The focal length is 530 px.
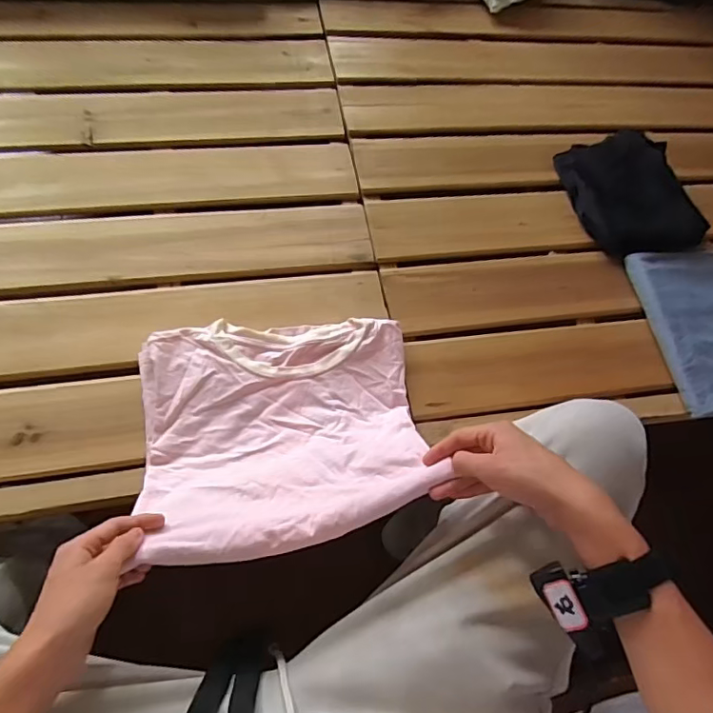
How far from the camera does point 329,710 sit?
0.491 meters

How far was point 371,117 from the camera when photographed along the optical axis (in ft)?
3.479

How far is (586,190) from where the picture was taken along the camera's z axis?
3.225 feet

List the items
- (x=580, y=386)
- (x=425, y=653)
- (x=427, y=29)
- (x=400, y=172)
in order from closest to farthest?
(x=425, y=653)
(x=580, y=386)
(x=400, y=172)
(x=427, y=29)

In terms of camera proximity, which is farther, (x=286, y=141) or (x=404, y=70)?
(x=404, y=70)

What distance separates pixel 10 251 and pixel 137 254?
0.192 meters

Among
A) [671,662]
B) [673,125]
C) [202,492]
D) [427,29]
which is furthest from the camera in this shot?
[427,29]

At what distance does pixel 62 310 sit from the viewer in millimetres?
771

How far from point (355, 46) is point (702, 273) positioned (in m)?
0.852

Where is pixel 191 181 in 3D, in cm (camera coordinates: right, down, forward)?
(-29.7, -31.6, 96.1)

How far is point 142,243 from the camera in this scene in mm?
828

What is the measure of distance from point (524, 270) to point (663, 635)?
0.592 metres

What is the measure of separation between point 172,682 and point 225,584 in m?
0.675

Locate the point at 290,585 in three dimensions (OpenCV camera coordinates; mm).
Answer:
(-143, 502, 1165)

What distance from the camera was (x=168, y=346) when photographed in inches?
28.83

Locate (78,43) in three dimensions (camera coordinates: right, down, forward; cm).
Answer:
(-58.1, -65.5, 111.3)

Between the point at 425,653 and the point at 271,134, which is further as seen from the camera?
the point at 271,134

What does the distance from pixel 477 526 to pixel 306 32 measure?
114.4cm

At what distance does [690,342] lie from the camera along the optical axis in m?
0.850

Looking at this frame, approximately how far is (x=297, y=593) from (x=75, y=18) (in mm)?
1338

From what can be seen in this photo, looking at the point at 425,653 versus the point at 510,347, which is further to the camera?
the point at 510,347

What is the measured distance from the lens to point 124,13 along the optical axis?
1176 mm

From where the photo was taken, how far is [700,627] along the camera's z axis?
0.383m
